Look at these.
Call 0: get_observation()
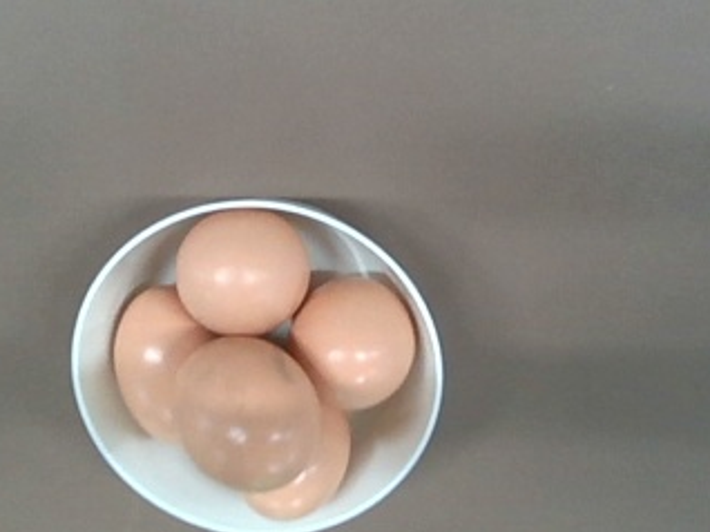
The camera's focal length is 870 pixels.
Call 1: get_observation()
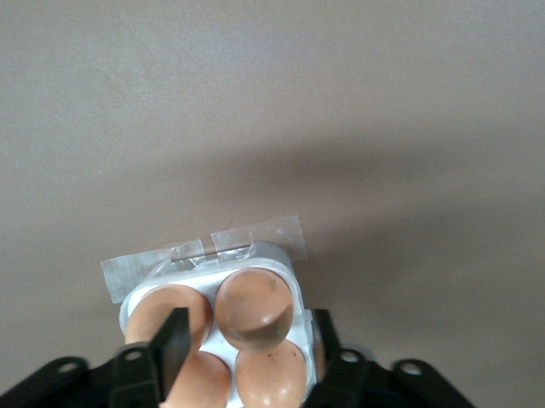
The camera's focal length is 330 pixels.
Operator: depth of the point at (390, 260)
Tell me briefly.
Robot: Roughly 8.5 inches.
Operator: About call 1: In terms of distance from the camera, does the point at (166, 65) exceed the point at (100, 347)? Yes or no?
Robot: No
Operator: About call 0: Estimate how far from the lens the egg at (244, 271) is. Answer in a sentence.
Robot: That's 10.2 inches.
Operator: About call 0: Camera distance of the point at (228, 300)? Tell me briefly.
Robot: Roughly 10.3 inches.
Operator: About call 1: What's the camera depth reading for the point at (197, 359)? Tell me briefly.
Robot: Approximately 6.8 inches.
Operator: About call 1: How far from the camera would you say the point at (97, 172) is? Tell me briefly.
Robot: Roughly 7.7 inches from the viewpoint.
